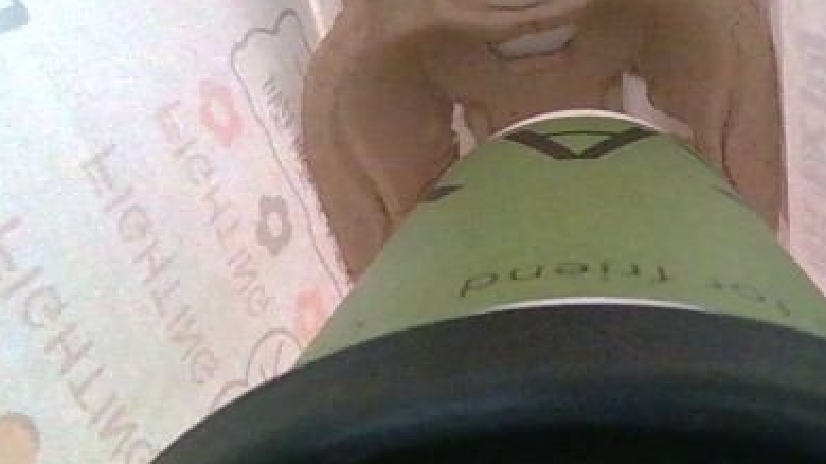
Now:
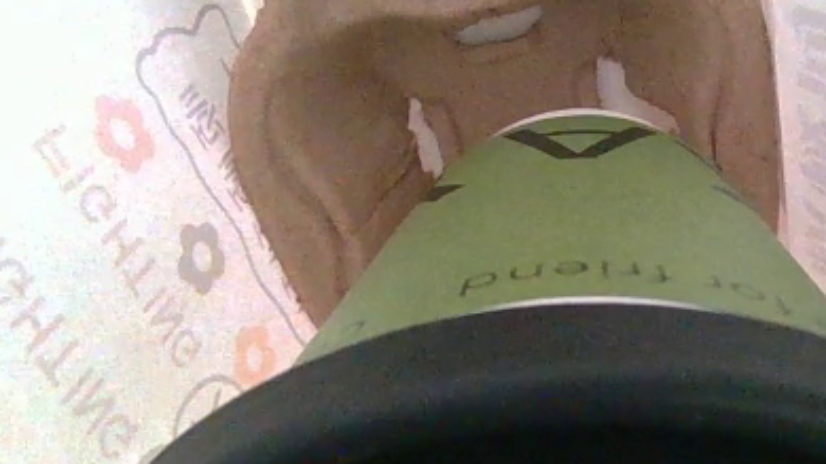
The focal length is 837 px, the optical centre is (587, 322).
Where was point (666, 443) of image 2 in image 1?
on the gripper
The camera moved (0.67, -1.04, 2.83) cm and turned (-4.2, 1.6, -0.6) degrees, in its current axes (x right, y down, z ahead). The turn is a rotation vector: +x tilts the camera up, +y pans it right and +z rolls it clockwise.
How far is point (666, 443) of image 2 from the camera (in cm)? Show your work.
Match in image 1: it moves with the camera, so can't triangulate
Depth by eye ≈ 6.0 cm
